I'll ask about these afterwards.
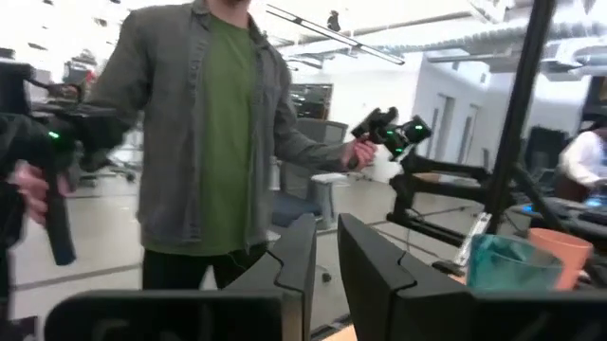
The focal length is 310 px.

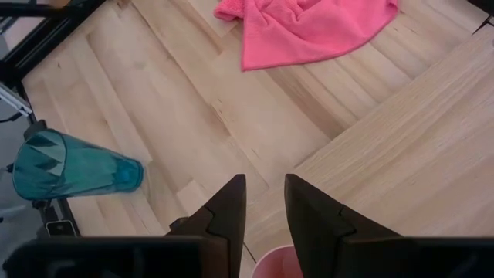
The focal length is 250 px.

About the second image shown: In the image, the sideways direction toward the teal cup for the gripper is left.
